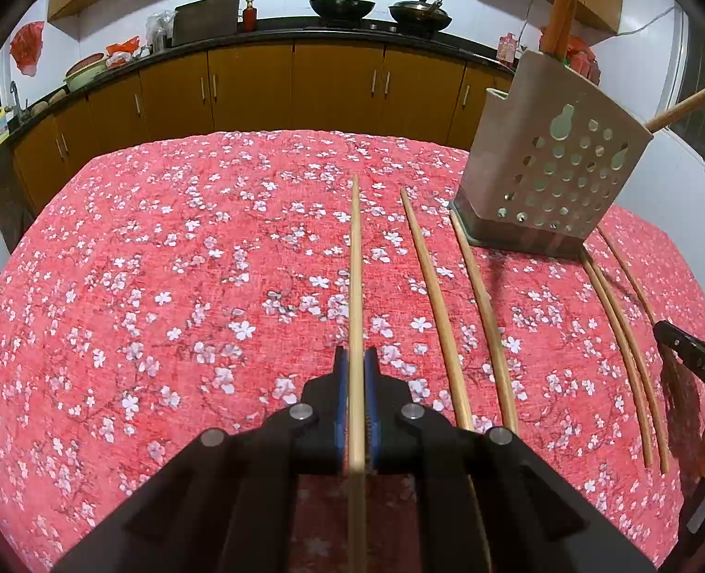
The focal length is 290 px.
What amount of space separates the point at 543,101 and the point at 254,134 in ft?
0.933

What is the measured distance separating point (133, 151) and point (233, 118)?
1.029 metres

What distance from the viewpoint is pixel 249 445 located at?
0.066 m

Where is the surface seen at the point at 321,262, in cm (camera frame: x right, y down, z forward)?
(-1.8, -1.4, 16.6)

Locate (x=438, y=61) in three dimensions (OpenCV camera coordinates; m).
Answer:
(0.368, -0.974, 0.910)

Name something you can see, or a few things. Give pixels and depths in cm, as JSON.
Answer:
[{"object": "grey perforated utensil holder", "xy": [555, 166], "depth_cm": 13.6}, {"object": "long wooden chopstick", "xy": [356, 273], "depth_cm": 15.3}]

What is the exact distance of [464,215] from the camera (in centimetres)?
19.8

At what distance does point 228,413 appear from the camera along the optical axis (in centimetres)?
10.6

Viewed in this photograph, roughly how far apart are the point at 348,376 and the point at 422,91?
4.371 feet

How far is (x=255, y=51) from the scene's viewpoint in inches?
32.43

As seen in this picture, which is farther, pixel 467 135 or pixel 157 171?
pixel 467 135

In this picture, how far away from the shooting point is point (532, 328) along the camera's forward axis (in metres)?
0.150

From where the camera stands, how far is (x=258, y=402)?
111 mm

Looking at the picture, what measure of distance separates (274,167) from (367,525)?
0.857ft

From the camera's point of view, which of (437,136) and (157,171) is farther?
(437,136)

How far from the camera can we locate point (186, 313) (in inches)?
5.24

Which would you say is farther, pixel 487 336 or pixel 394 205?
pixel 394 205

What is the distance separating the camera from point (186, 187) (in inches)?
8.13
